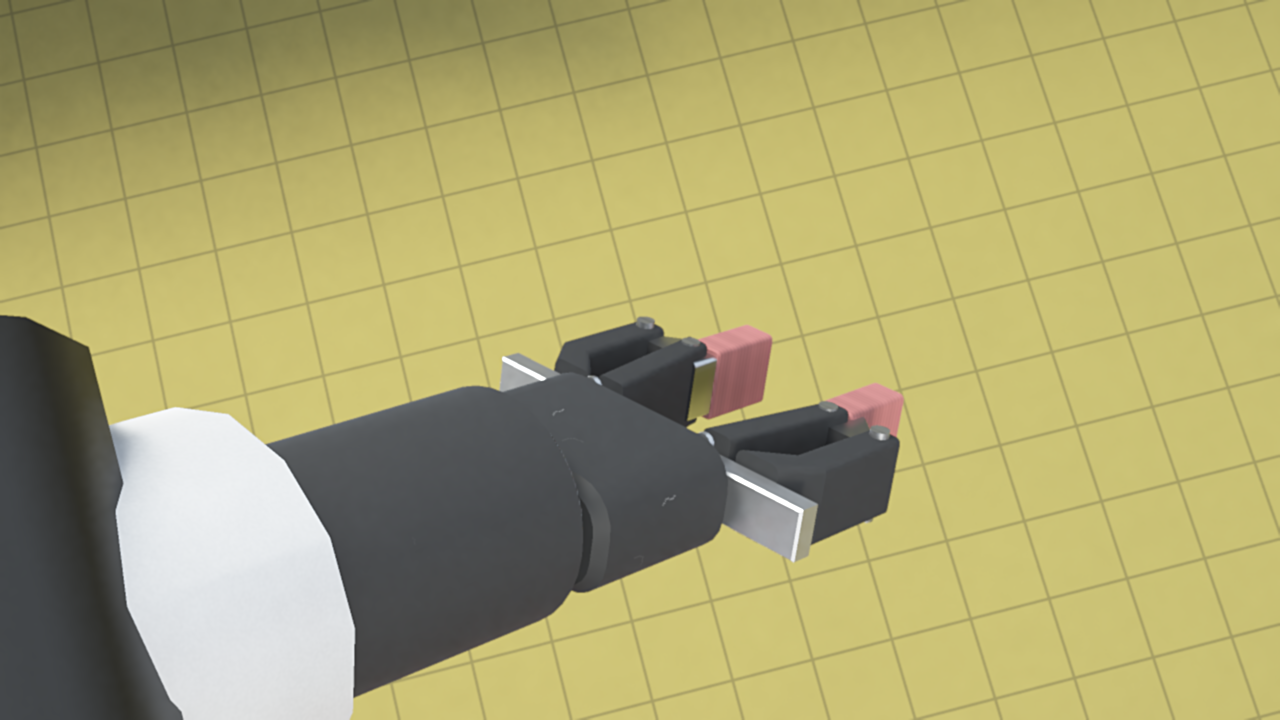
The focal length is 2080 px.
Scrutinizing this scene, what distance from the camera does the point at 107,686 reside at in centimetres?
31.4

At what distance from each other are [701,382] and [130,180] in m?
0.311

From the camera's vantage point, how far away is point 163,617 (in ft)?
1.097

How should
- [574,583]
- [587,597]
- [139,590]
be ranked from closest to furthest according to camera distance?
[139,590]
[574,583]
[587,597]

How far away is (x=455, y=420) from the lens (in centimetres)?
40.9

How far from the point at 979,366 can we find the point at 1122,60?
0.128m

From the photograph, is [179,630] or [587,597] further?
[587,597]

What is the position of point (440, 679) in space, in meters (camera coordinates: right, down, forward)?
(-0.065, 0.105, 0.680)

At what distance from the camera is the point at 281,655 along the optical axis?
0.349 meters

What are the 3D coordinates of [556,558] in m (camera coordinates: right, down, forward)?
(-0.017, 0.039, 0.412)

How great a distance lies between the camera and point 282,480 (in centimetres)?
36.1

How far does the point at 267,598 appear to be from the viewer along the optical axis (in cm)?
34.8

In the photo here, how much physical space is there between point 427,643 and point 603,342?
12.3 cm

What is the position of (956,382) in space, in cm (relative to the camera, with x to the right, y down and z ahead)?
(10.8, 0.8, 71.0)

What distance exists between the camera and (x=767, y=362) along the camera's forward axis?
20.38 inches

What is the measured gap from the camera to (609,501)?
0.419 m

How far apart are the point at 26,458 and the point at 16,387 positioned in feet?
0.040

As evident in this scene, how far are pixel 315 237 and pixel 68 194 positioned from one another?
8.9 centimetres

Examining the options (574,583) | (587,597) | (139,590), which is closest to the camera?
(139,590)

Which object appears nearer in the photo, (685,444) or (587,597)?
(685,444)

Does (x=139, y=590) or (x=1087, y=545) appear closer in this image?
(x=139, y=590)

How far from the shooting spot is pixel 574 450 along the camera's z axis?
1.416 ft

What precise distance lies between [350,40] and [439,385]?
13.5 cm
